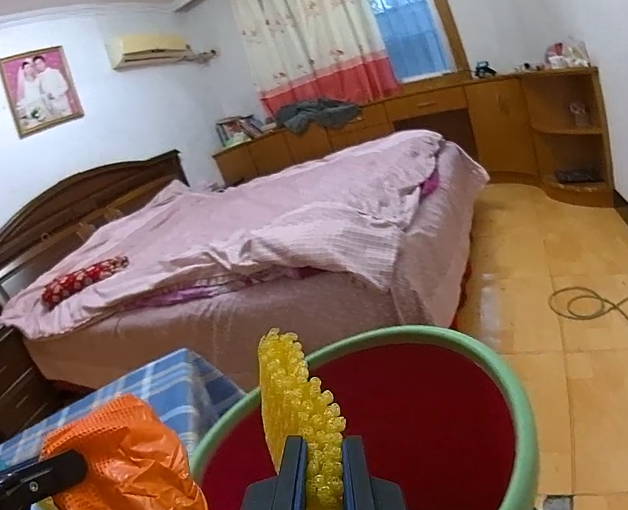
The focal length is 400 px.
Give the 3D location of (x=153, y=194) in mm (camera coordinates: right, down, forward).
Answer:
(-1201, -498, 2874)

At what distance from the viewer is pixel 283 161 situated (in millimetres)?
3459

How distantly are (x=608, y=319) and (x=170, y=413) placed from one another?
130.6 centimetres

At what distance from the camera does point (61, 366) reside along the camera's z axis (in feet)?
4.980

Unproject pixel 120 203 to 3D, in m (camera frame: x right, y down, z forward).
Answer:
(-1.357, -0.418, 2.630)

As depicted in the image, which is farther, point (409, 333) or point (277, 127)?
point (277, 127)

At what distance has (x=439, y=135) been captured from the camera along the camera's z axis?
198.3 cm

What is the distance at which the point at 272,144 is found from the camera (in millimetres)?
3456

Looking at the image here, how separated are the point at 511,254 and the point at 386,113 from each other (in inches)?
67.06

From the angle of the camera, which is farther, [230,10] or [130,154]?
[230,10]

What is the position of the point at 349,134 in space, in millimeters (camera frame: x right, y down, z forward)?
(273, -975, 3136)

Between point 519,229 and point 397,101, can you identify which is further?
point 397,101

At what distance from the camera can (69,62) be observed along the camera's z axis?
7.880 ft

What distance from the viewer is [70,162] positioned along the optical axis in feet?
7.878

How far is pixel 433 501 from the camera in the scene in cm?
33.9

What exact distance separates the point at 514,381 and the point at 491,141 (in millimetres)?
2833

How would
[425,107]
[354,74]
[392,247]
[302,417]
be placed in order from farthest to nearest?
[354,74] > [425,107] > [392,247] > [302,417]

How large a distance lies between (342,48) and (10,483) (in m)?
3.556

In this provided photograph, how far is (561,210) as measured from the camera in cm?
199.3

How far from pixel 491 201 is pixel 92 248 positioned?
246.6 centimetres

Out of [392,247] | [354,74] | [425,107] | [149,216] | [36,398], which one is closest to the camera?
[392,247]

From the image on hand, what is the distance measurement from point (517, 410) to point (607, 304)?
128.3cm

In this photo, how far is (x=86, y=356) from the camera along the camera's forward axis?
4.445 ft
